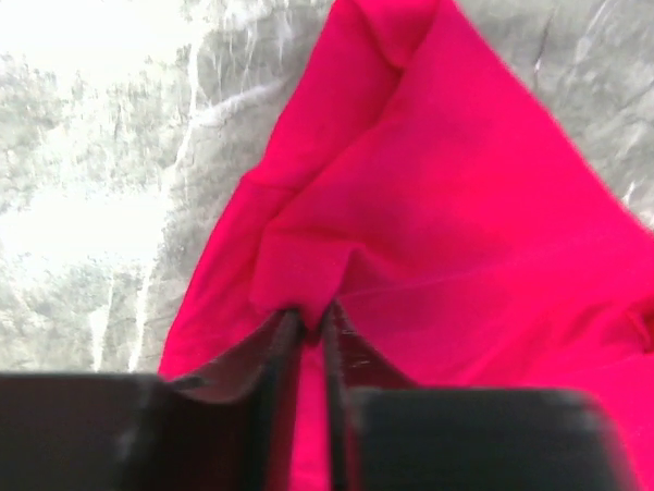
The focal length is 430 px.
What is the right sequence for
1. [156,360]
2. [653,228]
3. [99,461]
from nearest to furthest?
[99,461] → [156,360] → [653,228]

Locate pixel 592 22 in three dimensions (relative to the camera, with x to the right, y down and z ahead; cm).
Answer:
(8.8, -7.4, 14.0)

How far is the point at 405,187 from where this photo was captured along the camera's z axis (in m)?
0.142

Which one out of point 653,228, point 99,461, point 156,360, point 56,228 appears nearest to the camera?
point 99,461

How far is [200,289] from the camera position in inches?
5.64

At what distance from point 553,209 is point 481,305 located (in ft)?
0.143

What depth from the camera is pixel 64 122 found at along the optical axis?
0.121 meters

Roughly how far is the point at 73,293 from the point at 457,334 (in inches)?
5.40

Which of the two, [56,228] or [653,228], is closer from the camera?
[56,228]

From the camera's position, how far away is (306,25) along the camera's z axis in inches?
4.90

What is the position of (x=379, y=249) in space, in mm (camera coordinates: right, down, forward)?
(18, 2, 149)

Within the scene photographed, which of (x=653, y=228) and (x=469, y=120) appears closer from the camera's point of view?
(x=469, y=120)

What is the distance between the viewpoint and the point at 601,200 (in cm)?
15.7

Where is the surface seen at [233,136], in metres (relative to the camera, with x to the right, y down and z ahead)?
(-0.029, -0.033, 0.132)

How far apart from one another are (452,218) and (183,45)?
10.1 cm

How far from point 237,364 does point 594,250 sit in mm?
146

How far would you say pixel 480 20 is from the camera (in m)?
0.133

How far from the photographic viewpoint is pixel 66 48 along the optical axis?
0.115 meters

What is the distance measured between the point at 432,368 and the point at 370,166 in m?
0.083

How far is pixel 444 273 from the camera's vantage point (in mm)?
155

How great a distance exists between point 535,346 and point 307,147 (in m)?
0.121

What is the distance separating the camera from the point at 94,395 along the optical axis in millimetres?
33

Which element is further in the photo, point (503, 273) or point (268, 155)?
point (503, 273)
